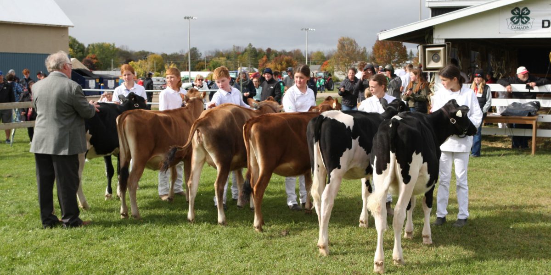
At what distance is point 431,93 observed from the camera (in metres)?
13.4

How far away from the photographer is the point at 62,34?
38.2 metres

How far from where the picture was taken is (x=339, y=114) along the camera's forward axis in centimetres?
604

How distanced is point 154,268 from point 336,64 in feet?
211

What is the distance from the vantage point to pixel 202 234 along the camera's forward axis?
257 inches

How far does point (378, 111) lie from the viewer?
7035mm

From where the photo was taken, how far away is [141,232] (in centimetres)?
661

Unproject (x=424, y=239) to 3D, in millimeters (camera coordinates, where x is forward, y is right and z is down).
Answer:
(6133, 1786, 1227)

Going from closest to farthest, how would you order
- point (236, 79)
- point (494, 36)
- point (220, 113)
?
point (220, 113), point (494, 36), point (236, 79)

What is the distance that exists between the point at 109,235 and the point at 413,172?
379cm

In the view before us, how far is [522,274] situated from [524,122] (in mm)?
9156

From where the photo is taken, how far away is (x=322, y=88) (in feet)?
166

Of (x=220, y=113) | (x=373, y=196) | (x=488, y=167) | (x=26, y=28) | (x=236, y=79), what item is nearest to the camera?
(x=373, y=196)

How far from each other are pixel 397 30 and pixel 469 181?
6534 mm

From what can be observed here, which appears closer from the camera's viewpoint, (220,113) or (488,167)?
(220,113)

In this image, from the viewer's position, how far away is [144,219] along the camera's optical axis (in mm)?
7301

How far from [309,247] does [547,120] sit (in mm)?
10175

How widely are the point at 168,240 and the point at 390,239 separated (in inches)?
107

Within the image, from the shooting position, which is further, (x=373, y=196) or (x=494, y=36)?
(x=494, y=36)

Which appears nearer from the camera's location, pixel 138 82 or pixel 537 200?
pixel 537 200

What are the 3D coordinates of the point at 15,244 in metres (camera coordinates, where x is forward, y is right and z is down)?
(5.98, -3.03, 1.26)

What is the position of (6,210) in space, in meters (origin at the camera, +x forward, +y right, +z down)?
(7.62, -4.00, 1.09)

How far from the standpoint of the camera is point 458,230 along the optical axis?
6.64m
